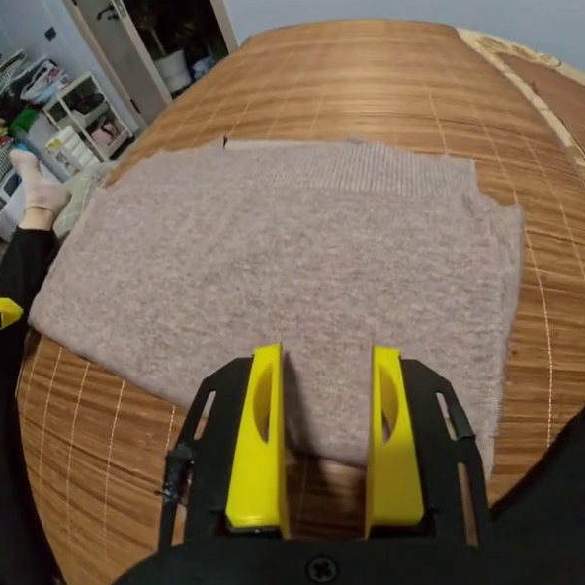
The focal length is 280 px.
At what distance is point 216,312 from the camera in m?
0.26

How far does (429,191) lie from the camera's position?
285mm

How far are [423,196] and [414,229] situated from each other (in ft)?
0.18

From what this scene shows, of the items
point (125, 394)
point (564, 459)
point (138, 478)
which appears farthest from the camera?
point (125, 394)

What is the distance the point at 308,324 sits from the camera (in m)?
0.24

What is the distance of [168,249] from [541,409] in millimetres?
428

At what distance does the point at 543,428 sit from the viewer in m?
0.15

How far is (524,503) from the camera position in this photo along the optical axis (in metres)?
0.12

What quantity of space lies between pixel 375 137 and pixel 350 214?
7.31 inches

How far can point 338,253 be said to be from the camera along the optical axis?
0.26m

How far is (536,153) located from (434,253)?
0.32 m

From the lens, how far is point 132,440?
9.34 inches

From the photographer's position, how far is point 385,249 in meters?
0.26

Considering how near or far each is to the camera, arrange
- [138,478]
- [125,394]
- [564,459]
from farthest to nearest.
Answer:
[125,394] > [138,478] > [564,459]

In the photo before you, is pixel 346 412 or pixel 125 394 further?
pixel 125 394

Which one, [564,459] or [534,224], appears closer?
[564,459]

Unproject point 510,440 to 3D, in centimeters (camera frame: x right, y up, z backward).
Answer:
(18.1, -11.4, -15.8)

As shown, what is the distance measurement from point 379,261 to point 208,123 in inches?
19.88

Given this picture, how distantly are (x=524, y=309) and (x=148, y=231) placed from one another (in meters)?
0.45

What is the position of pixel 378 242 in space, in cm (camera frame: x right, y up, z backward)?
(8.2, 5.1, -26.1)

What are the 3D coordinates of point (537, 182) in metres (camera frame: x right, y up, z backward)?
(0.324, 0.179, -0.278)

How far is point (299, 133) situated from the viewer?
0.42m

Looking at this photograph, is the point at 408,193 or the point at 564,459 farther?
the point at 408,193
